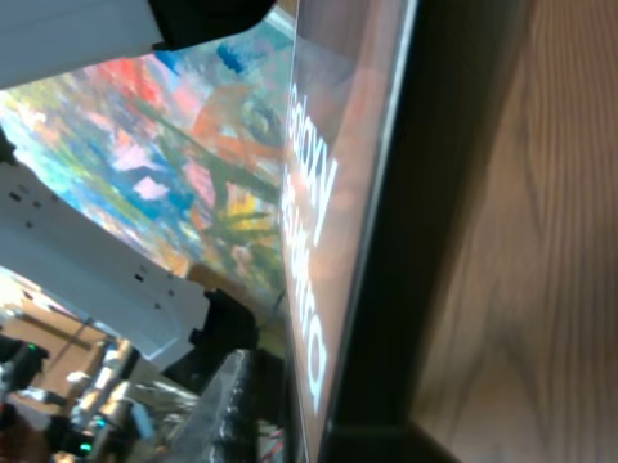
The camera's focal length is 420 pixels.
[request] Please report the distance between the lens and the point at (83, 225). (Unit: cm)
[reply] ~30.9 centimeters.
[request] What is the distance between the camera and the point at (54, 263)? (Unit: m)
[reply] ~0.286 meters.
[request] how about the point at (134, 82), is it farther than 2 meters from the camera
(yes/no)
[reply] No.
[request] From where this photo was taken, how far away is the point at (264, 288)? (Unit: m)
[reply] ~1.722 meters.
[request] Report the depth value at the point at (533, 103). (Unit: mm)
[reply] ~413 millimeters.
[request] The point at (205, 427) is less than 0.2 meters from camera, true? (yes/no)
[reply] Yes.
